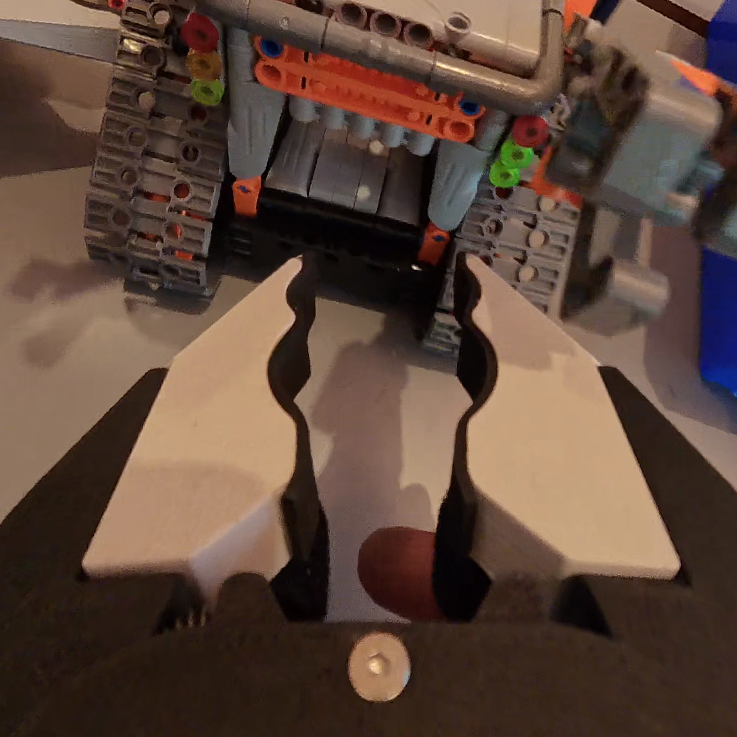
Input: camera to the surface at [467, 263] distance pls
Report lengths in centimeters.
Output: The surface at [467, 263] appears at a camera distance of 12.2 cm.
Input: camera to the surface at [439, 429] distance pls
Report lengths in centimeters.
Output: The surface at [439, 429] appears at a camera distance of 20.1 cm.
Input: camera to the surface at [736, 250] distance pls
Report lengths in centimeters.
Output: The surface at [736, 250] appears at a camera distance of 6.9 cm.
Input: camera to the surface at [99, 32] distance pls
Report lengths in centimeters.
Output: The surface at [99, 32] appears at a camera distance of 15.2 cm.
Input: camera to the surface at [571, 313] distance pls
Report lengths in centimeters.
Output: The surface at [571, 313] appears at a camera distance of 8.1 cm.
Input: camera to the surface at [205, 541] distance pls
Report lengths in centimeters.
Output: The surface at [205, 541] appears at a camera distance of 6.8 cm.
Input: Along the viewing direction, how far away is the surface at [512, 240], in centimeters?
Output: The depth at the surface at [512, 240] is 16.6 cm.
